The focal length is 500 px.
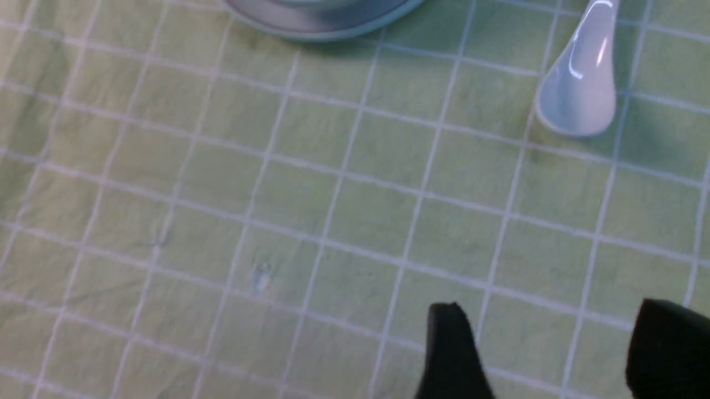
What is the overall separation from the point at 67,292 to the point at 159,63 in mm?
153

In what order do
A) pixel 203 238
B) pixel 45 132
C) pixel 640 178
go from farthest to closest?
pixel 45 132 > pixel 203 238 > pixel 640 178

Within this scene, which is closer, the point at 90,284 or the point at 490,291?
the point at 490,291

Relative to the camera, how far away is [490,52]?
0.966 ft

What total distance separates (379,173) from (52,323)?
216mm

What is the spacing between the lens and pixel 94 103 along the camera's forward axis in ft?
1.066

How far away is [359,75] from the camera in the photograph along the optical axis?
0.303 m

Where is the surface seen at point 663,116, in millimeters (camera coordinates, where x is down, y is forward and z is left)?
(-50, 275, -162)

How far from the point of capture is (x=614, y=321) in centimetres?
26.1

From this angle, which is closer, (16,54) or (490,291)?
(490,291)

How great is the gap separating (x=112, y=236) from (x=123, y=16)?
0.146 m

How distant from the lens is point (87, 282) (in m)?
0.305

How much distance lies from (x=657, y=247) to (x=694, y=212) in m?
0.027

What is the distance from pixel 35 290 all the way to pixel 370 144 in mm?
224

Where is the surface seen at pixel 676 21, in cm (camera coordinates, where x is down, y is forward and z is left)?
(-10.5, 28.3, -17.5)

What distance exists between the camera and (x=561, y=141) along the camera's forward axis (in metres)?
0.281

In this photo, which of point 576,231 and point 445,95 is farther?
point 445,95

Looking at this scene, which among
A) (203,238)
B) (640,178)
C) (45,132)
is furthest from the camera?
(45,132)

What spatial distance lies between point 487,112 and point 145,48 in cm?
22.0

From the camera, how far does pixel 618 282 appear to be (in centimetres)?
26.4

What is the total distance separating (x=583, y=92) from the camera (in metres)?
0.263

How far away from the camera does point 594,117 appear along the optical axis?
25.5 centimetres

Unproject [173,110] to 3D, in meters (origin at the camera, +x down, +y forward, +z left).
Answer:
(-0.062, 0.316, 0.120)
